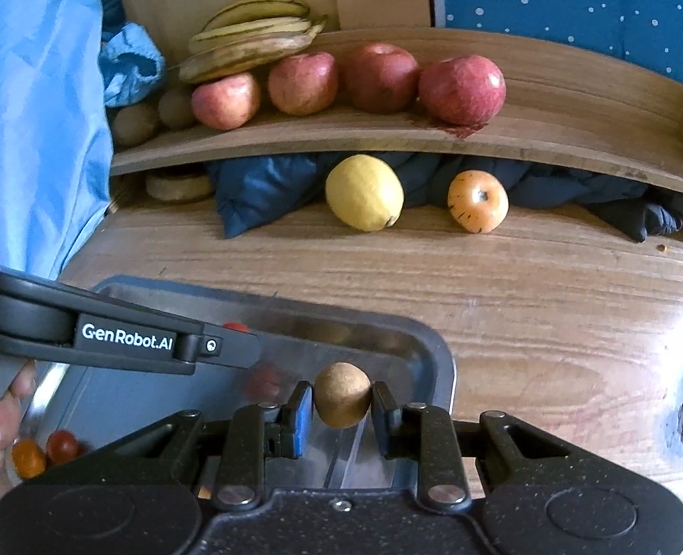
Pixel (398, 382) sits 192 mm from the camera.
The scene depth at pixel (534, 337) is 198 mm.
Pixel (542, 34) and pixel (398, 382) are 335 mm apart.
Seen from the camera, pixel (476, 379) lies at a depth of 187 mm.
Measured from the camera, pixel (644, 233) is 231 mm away.
The image puts pixel (422, 87) at a depth of 248 mm.
Looking through the camera, pixel (502, 467) is about 63 mm away.
